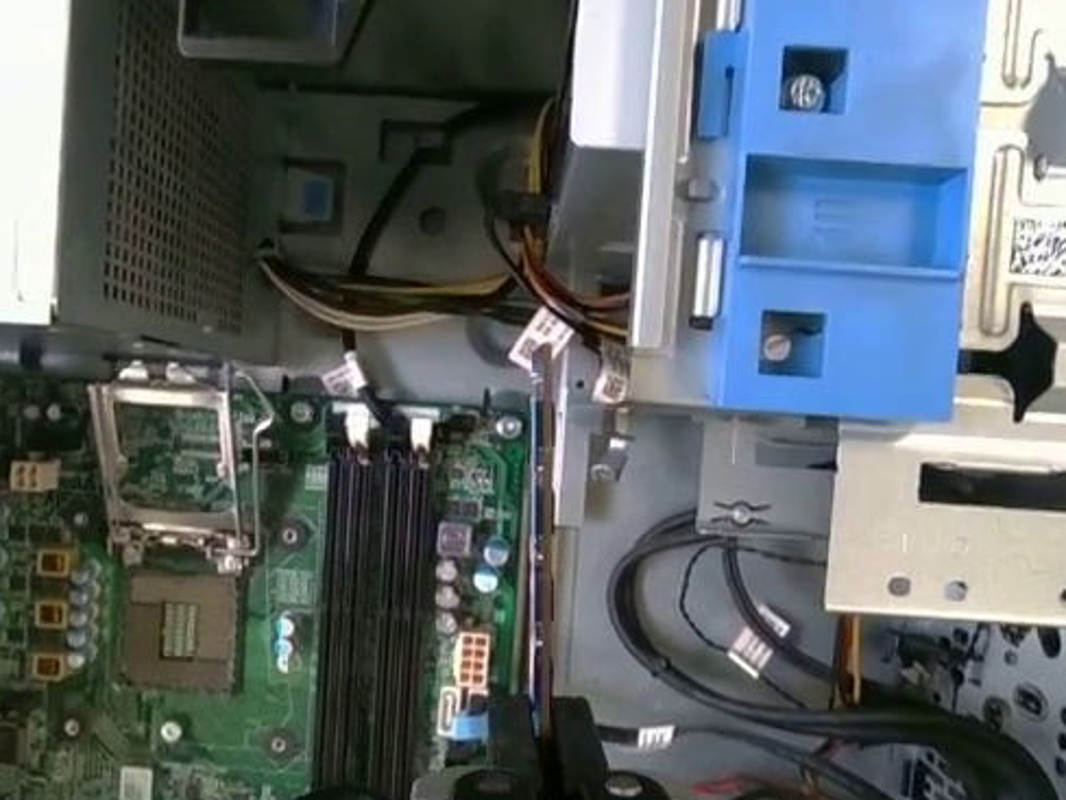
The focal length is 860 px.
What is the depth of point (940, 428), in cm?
15.1
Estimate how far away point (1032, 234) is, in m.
0.15
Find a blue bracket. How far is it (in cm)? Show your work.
Pixel: (836, 110)
Edge pixels: (720, 155), (970, 177)
Apparent size = √((970 − 720)² + (177 − 155)²) = 251 px
Physical size ≈ 4.1 cm
Depth = focal length × physical size / apparent size = 860 × 4.1 / 251 = 14.0 cm
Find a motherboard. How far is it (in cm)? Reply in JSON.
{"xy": [134, 611], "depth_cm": 30.2}
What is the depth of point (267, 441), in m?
0.30
